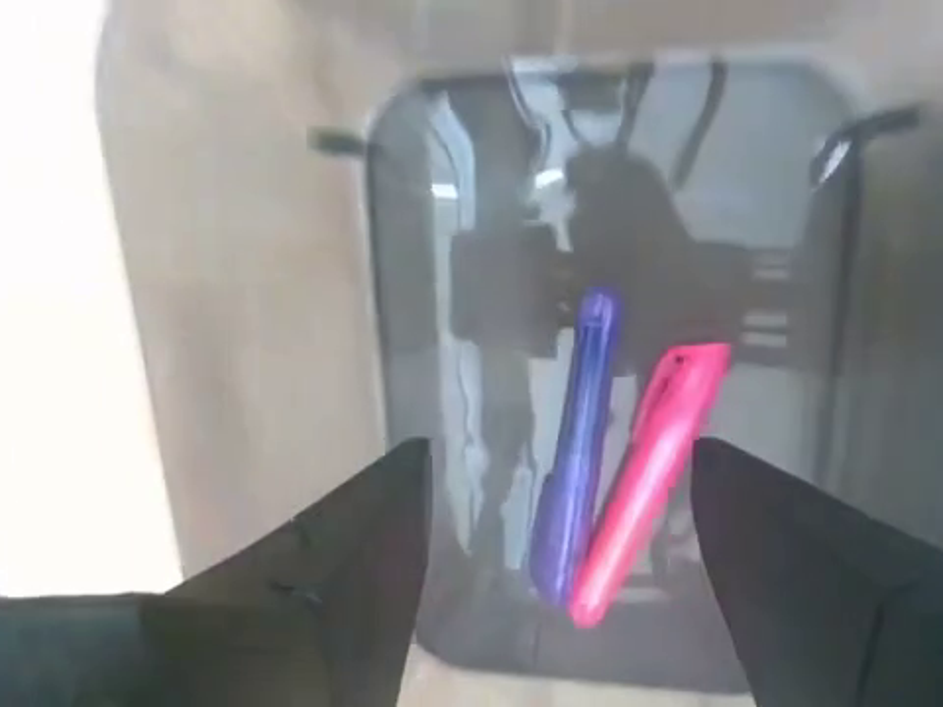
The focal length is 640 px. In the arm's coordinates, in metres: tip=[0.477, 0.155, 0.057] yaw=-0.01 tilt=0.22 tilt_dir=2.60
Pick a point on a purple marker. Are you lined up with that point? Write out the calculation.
Purple marker: at (568, 436)
Going straight down, the gripper lands at: (590, 373)
Error right in the picture ≈ -0.005 m
Error up in the picture ≈ -0.018 m
Picture right, in the arm's axes = (cos(yaw), sin(yaw)) = (cos(-0.01), sin(-0.01)) = (1.000, -0.010)
Picture up, in the arm's axes = (-sin(yaw), cos(yaw)) = (0.010, 1.000)
Move = error right * picture right + error up * picture up = -0.005 * (1.000, -0.010) + (-0.018) * (0.010, 1.000) = (-0.005, -0.018) m
Goal = tip + move = (0.477, 0.155) + (-0.005, -0.018) = (0.472, 0.137) m
Length of the move = sqrt((-0.005)^2 + (-0.018)^2) = 0.019 m
Lined up (within 0.02 m)? 0.019 < 0.02, so yes
